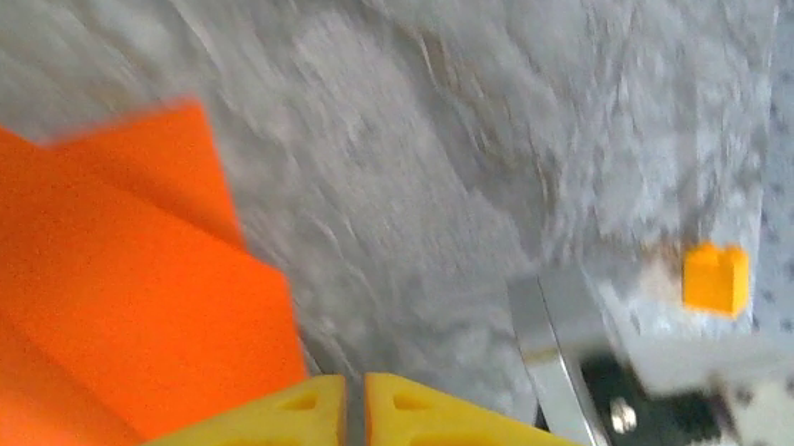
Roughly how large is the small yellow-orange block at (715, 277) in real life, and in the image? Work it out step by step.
Physical size ~ 4.5 cm
Endpoints: (711, 311), (720, 248)
Size in pixels = sqrt((720 - 711)**2 + (311 - 248)**2) = 64 px
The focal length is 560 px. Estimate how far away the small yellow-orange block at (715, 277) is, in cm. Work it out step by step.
Distance = focal length * physical size / size in pixels = 560 * 4.5 / 64 = 39.4 cm
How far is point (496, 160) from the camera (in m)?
0.239
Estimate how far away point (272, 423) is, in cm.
7.2
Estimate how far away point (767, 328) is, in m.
0.573
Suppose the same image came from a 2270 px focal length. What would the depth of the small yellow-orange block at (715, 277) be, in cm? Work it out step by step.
Distance = focal length * physical size / size in pixels = 2270 * 4.5 / 64 = 159.6 cm
